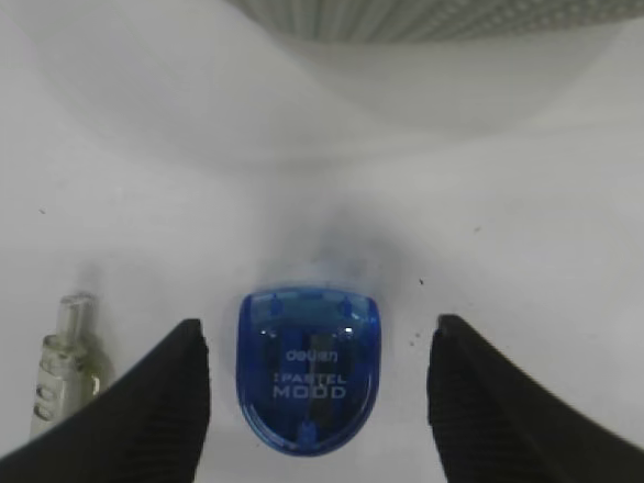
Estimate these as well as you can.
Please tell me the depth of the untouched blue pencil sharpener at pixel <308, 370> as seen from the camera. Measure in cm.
about 13.5 centimetres
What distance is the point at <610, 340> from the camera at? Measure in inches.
about 6.2 inches
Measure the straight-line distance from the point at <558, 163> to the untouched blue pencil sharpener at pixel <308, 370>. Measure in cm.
about 9.0 centimetres
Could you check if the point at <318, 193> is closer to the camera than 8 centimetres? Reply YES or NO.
NO
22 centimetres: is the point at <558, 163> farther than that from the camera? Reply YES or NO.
NO
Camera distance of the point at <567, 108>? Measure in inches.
about 5.9 inches
